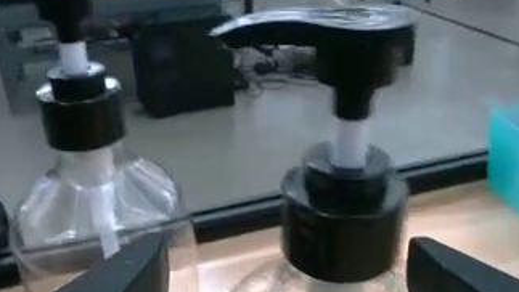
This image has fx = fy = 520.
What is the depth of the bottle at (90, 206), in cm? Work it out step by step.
Actual span ≈ 6.7 cm
Opposite edges: (12, 226), (176, 186)
Span in pixels = √((176 − 12)² + (226 − 186)²) = 169 px
Distance = focal length × actual span / span in pixels = 520 × 6.7 / 169 = 20.6 cm
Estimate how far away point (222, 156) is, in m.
2.264
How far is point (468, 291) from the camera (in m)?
0.082
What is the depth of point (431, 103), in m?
2.699
